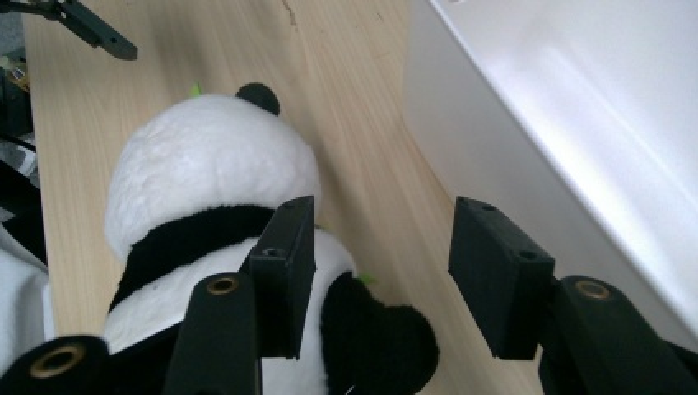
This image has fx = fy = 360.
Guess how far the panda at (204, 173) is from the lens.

19 cm

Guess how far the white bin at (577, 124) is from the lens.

30 cm

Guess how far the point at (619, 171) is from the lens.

28 cm

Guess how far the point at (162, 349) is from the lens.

6 cm

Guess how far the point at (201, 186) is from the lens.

19 cm

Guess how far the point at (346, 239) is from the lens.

28 cm

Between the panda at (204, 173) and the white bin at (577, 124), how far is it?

29 cm

